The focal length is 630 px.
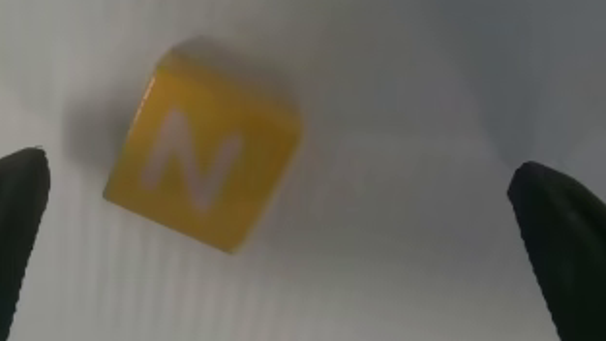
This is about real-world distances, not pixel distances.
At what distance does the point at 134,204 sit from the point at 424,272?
0.067 meters

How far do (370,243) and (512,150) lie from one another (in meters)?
0.035

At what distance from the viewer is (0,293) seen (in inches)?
3.75

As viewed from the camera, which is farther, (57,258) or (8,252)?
(57,258)

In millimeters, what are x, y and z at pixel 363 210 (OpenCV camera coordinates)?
(13, 9, 138)

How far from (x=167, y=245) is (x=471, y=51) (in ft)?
0.247

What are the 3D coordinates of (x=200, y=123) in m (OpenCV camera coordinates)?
(-0.019, -0.008, 0.113)

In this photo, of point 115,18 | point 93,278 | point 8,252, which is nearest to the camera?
point 8,252

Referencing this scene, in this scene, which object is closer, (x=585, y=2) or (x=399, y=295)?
(x=585, y=2)

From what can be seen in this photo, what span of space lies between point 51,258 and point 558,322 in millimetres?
106

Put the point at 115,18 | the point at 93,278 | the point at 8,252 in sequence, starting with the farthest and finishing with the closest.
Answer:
the point at 93,278
the point at 115,18
the point at 8,252

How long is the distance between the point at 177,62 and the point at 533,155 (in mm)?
75

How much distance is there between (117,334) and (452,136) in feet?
0.296

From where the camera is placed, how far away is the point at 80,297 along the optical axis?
14.4cm

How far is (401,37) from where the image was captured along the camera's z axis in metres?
0.125

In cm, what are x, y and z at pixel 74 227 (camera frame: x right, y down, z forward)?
(-5.2, 1.3, 13.7)

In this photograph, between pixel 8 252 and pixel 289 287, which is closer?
pixel 8 252

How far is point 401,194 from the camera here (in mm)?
137

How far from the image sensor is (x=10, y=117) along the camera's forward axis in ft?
0.416

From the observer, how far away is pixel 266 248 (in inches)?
5.55

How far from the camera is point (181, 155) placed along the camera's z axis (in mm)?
115

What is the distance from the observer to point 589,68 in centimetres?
12.9

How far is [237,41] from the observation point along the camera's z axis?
124 mm
